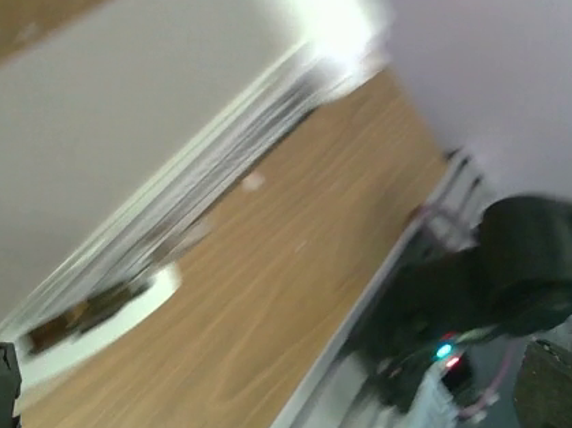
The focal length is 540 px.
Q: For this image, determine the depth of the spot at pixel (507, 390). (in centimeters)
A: 52.3 cm
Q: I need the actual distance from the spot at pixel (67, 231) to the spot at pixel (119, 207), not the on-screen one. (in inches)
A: 0.7 in
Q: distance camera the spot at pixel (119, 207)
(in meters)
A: 0.118 m
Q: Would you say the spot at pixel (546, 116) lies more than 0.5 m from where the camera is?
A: Yep
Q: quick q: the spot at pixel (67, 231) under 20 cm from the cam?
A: Yep
